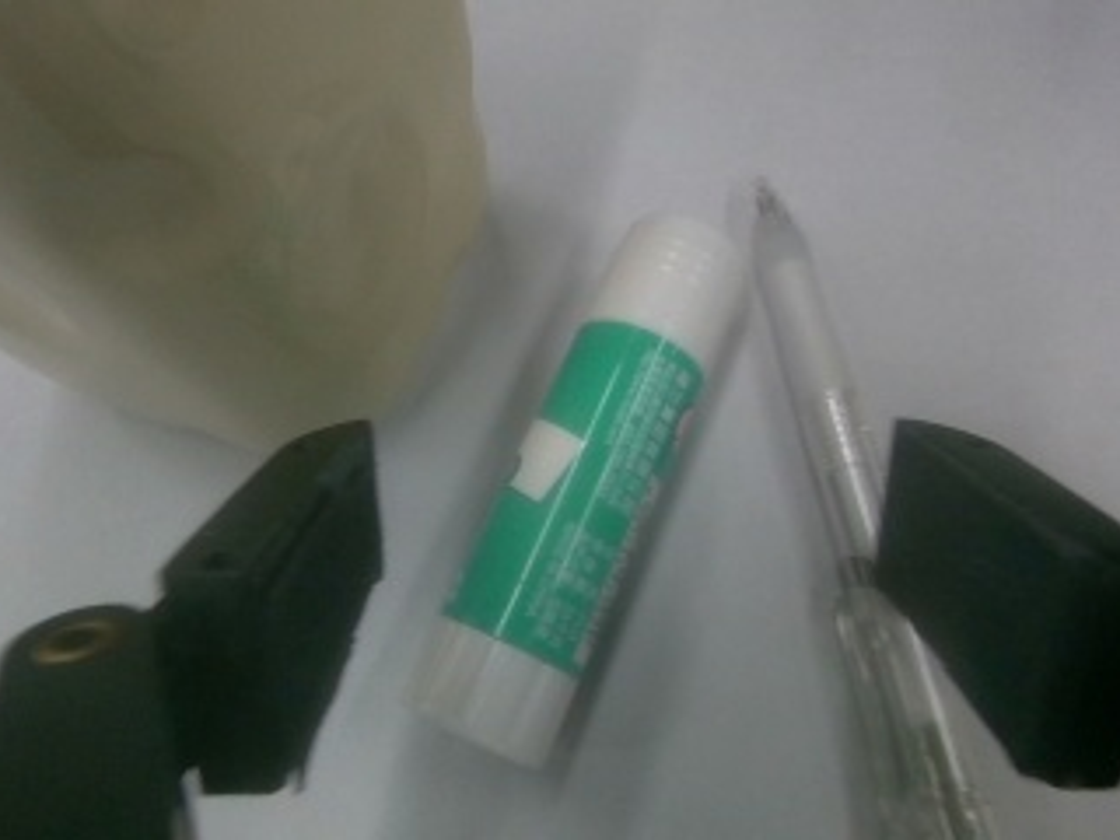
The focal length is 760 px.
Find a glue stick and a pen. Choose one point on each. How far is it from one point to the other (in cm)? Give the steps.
Glue stick: pixel (565, 526), depth: about 12.0 cm
Pen: pixel (925, 796), depth: about 11.8 cm
Gap in the image plane: about 7.0 cm
Depth gap = 12.0 - 11.8 = 0.2 cm
Straight-line distance = sqrt(gap in the image plane^2 + depth gap^2) = sqrt(7.0^2 + 0.2^2) = 7.0 cm
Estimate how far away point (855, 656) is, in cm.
13.2
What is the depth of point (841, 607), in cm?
13.6
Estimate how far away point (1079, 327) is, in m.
0.158
